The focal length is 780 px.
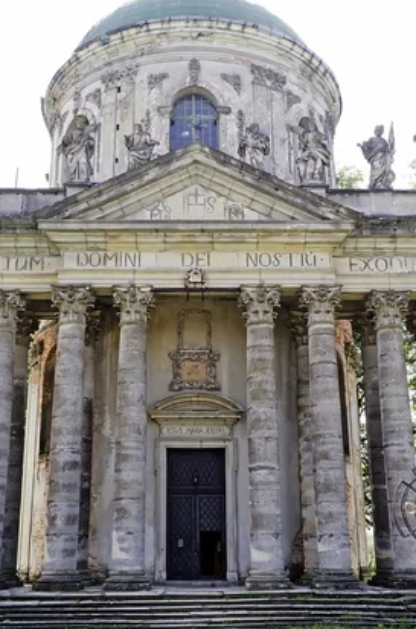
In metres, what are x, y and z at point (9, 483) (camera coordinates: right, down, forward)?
(-5.18, 4.42, 20.28)

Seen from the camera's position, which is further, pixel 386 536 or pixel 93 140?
pixel 93 140

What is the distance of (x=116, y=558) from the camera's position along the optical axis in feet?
57.2

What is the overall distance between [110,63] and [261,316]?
40.2 ft

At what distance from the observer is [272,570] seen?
17431 mm

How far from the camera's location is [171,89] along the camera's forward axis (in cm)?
2581

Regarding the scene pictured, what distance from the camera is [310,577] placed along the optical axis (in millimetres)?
18855

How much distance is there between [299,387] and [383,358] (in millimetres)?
2767

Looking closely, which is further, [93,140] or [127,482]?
[93,140]

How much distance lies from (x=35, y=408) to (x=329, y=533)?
11.0m

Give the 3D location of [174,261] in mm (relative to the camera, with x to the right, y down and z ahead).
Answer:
(-856, -1358, 19946)

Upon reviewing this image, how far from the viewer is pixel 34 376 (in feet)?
83.9

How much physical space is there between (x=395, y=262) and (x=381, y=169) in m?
3.17

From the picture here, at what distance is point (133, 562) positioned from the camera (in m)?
17.4

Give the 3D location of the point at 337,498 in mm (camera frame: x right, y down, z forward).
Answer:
(3005, 4279, 18098)

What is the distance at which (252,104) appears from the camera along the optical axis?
1016 inches

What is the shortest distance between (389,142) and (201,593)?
13.3 meters

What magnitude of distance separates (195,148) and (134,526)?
9.55m

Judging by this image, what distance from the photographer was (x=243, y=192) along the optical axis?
2020 cm

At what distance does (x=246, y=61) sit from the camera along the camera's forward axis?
2645 centimetres

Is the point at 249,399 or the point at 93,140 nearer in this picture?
the point at 249,399
